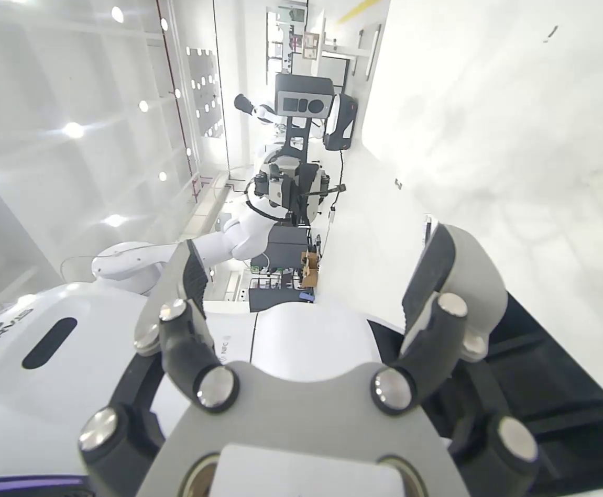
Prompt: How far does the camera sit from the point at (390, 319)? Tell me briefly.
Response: Around 1.84 m.

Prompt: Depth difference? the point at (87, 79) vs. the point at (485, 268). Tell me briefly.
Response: By about 4.23 m.

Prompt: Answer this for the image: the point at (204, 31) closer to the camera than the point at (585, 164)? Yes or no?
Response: No.

